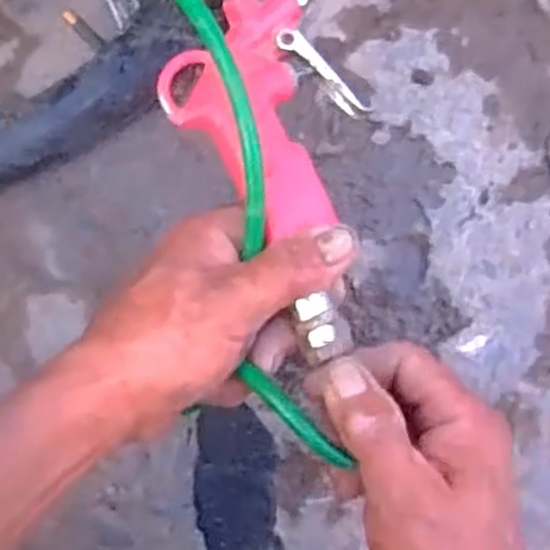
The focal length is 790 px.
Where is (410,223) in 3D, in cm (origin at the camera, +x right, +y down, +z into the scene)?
(8.4, -3.3, 49.6)

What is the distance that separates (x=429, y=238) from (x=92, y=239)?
0.210 metres

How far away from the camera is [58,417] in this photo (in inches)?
11.92

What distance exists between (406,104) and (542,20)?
10.0 centimetres

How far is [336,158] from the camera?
489mm

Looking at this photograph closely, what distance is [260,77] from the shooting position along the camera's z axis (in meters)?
0.345

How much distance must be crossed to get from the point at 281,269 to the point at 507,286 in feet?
0.788

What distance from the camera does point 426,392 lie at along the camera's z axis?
1.083ft

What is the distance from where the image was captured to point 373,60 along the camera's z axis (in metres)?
0.491

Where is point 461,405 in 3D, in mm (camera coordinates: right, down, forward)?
(75, 53, 325)

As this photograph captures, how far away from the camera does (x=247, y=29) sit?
1.147 ft

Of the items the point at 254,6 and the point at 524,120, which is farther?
the point at 524,120

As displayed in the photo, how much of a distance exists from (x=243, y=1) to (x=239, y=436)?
0.266 m

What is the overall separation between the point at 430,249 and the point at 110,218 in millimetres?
201

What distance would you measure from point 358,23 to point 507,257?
0.174m

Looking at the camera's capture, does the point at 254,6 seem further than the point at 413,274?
No

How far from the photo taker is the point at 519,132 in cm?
50.2

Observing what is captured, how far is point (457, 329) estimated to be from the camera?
0.505 metres

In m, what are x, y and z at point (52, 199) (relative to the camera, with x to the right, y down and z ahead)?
(-0.139, -0.047, 0.486)

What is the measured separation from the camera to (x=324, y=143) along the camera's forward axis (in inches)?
19.23
